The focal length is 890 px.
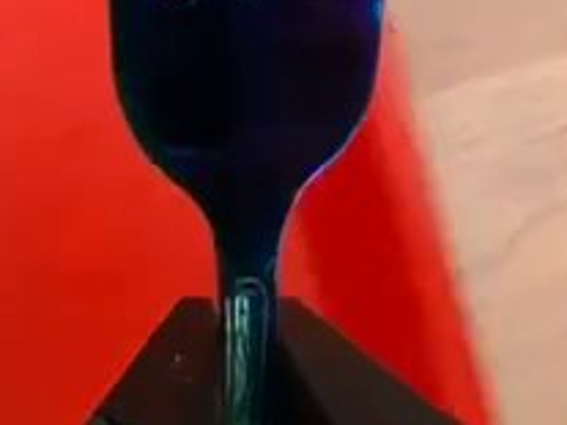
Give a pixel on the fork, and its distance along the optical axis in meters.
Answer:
(236,39), 0.096 meters

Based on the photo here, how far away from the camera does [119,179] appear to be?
0.181m

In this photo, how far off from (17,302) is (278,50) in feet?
0.331

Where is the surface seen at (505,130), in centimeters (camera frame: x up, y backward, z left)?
(1.9, -20.7, -4.9)

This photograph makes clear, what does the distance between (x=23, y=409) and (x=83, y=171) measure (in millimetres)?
50

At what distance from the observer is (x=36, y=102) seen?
0.574 ft

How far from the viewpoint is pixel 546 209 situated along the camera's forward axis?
0.692 ft

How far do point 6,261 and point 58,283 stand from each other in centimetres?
1.1

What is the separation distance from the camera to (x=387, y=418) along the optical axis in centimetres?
7.4

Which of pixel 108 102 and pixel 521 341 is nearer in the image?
pixel 108 102

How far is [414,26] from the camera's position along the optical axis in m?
0.200

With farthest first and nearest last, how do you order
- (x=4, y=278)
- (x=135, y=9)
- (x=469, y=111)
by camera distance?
(x=469, y=111) → (x=4, y=278) → (x=135, y=9)

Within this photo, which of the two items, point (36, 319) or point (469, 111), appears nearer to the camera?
point (36, 319)

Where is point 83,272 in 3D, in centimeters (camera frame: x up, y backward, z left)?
(-1.2, -17.9, 4.1)

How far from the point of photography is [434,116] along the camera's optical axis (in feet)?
0.663

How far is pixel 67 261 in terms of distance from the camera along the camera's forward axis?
0.178m

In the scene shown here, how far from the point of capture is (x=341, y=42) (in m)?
0.099

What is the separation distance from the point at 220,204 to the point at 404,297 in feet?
0.307
